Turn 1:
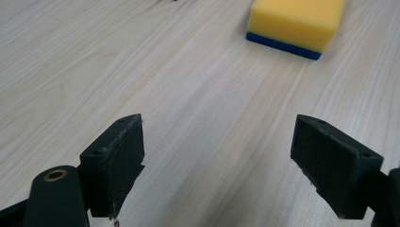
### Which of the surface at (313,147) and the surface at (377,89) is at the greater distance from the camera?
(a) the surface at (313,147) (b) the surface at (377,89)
b

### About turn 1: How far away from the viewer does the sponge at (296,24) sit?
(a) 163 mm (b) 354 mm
a

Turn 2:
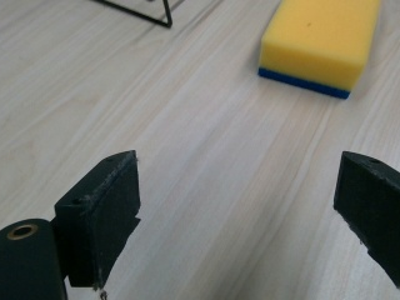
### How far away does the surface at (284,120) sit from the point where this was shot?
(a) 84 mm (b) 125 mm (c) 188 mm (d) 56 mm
c

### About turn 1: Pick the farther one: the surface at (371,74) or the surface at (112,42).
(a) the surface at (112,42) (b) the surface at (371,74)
a

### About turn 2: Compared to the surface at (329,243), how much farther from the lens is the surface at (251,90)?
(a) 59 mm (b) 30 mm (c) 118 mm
a

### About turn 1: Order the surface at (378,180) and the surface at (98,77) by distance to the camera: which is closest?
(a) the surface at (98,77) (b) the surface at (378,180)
b

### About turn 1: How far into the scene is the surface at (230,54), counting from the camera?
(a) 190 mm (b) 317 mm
a

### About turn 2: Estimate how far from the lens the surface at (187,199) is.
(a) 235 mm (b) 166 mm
b

